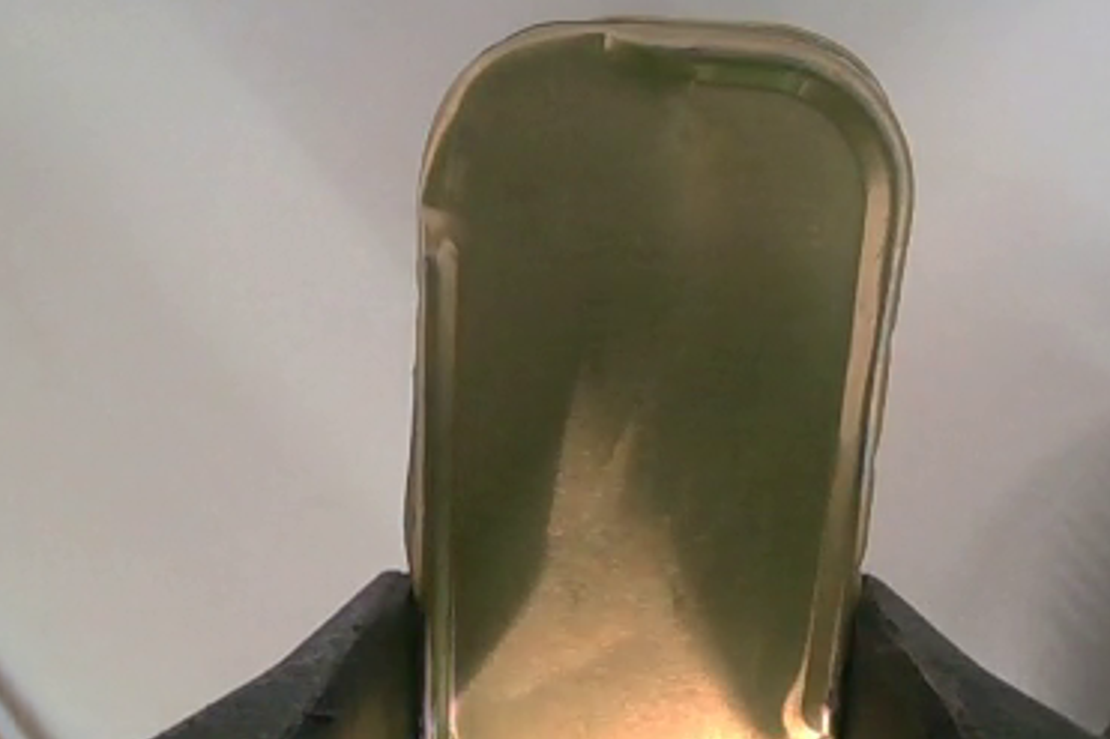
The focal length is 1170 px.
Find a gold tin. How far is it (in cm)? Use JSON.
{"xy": [668, 207], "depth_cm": 11.6}
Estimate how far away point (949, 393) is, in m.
0.23
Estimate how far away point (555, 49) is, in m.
0.11
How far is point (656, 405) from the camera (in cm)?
12.2
